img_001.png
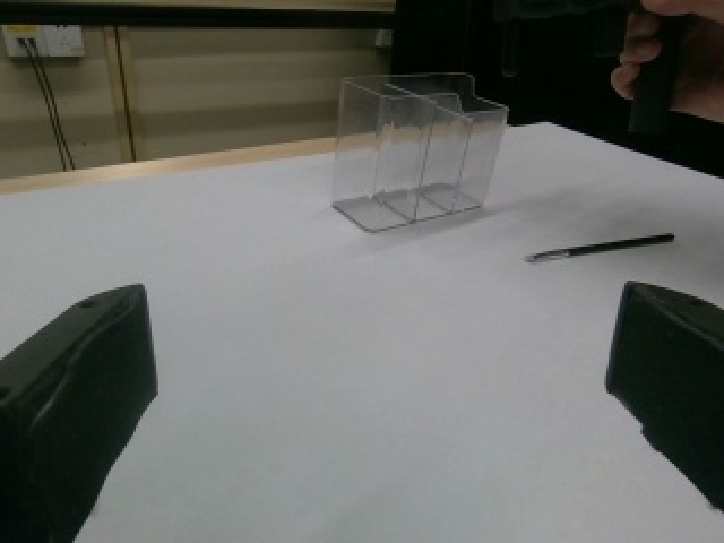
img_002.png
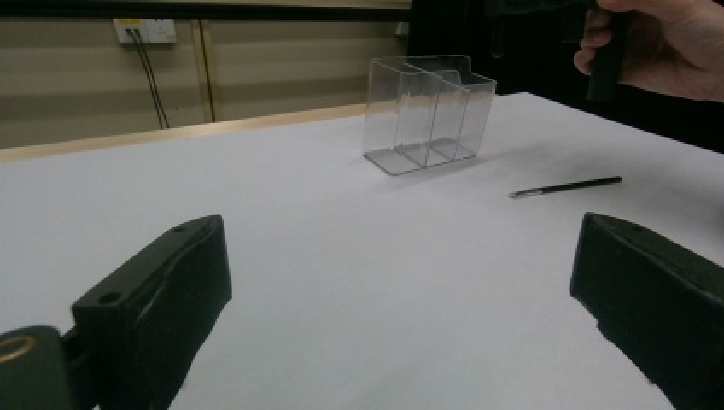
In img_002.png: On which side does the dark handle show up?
right

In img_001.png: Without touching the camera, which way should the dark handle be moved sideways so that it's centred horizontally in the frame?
left

